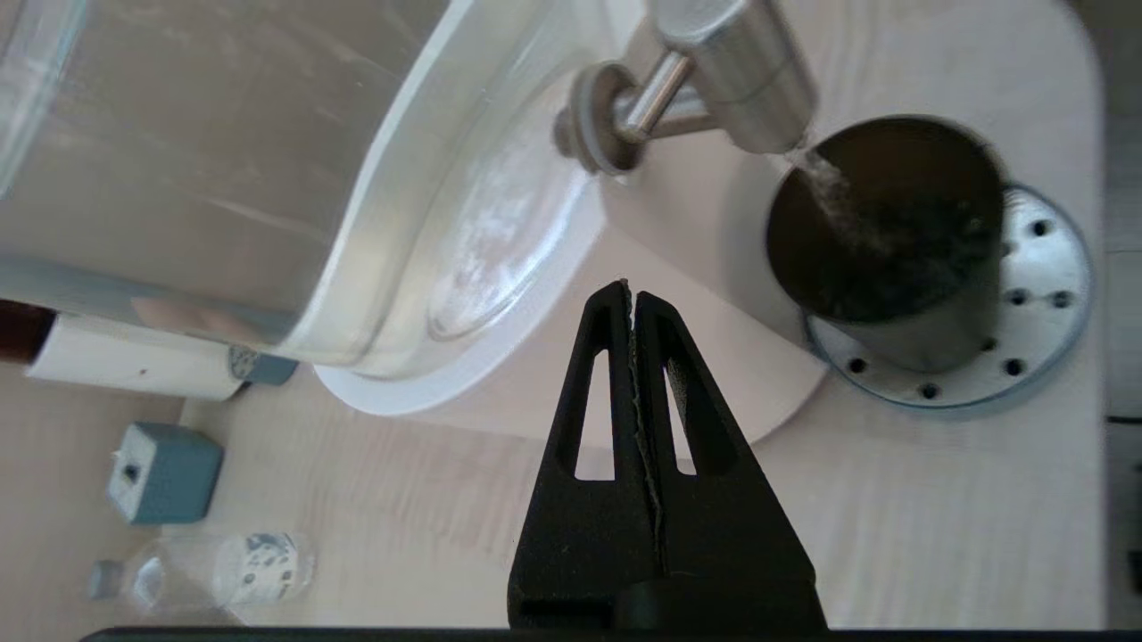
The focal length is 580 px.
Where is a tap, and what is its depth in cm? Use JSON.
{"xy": [740, 71], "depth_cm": 13.3}
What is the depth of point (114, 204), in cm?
12.4
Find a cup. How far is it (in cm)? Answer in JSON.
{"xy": [893, 221], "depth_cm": 22.7}
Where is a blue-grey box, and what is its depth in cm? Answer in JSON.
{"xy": [166, 473], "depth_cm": 77.6}
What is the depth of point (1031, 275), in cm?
25.4
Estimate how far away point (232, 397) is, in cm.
88.2
